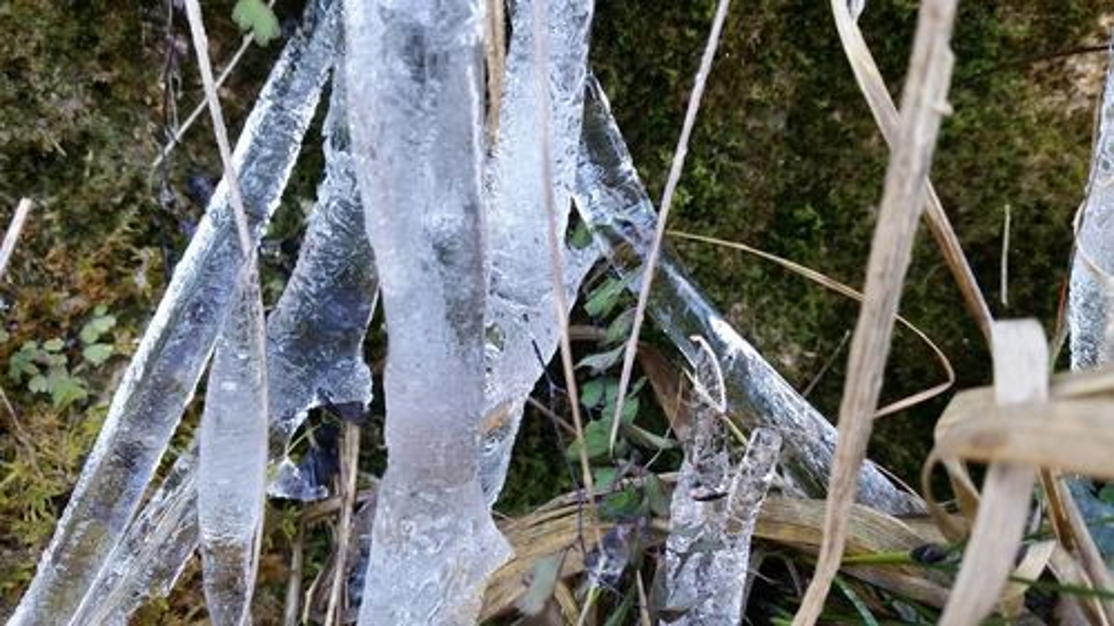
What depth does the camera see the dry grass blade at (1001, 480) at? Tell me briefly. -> 0.494 m from the camera.
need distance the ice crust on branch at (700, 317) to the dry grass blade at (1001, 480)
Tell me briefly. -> About 0.215 m apart.
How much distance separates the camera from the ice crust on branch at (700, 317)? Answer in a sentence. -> I'd say 0.694 m.
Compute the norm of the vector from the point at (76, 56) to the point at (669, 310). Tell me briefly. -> Close to 0.238 m.
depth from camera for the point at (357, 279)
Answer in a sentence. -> It's roughly 0.669 m from the lens.
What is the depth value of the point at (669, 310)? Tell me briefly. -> Estimated at 0.697 m.
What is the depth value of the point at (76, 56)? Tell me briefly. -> 0.692 m.
